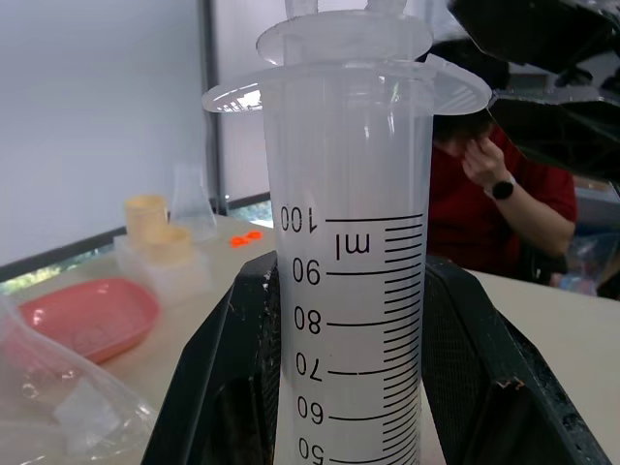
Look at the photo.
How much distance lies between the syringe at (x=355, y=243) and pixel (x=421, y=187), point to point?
1.9 cm
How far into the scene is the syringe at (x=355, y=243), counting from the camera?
7.4 cm
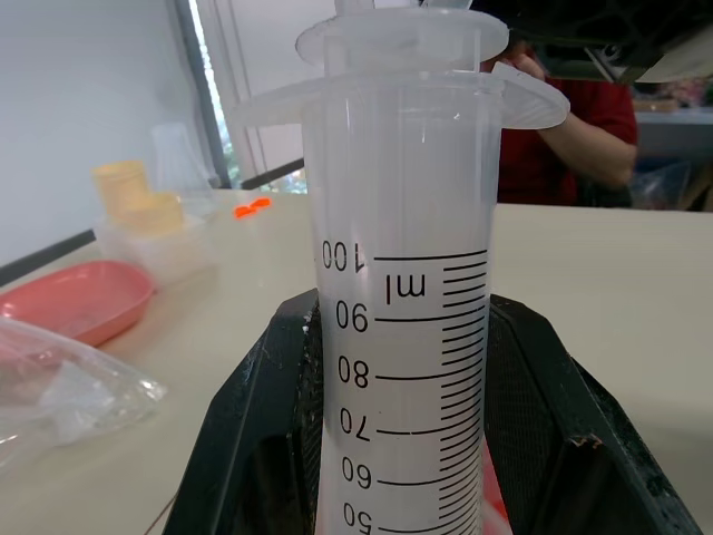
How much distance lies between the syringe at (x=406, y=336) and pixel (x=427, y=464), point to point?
2.6 cm
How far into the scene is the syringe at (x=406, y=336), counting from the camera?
7.5 cm
